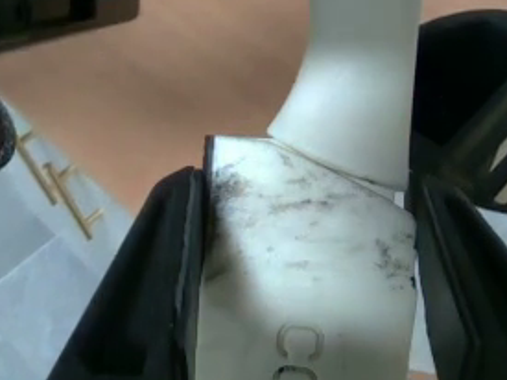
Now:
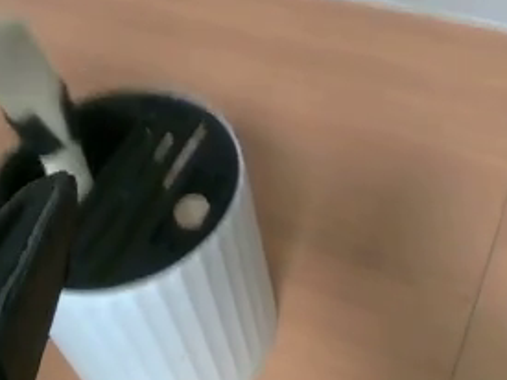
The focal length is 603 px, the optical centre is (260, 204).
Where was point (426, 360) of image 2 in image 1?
out of view
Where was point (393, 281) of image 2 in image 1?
out of view
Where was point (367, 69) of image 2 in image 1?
out of view
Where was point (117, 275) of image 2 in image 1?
out of view
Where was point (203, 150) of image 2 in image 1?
out of view
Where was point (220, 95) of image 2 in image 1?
out of view
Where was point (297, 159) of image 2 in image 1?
out of view
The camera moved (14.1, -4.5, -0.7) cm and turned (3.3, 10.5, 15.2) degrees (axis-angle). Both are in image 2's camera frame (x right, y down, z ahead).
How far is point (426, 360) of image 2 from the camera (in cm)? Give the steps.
Same point in image 1: out of view, so can't triangulate
Depth by eye ~ 47.3 cm
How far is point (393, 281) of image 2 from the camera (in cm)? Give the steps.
Same point in image 1: out of view, so can't triangulate
Depth by eye ~ 52.0 cm
